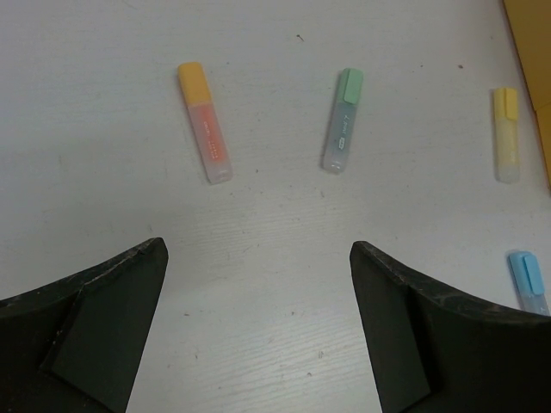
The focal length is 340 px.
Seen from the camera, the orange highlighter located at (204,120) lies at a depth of 12 in.
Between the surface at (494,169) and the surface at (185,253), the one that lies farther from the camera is the surface at (494,169).
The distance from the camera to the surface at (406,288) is 4 in.
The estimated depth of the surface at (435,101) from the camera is 15 in.
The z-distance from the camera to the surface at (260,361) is 12 in.
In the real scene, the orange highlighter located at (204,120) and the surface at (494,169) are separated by 13 in, point to point.
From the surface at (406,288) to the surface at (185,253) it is 9 in.
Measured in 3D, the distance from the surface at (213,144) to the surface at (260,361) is 8 in.
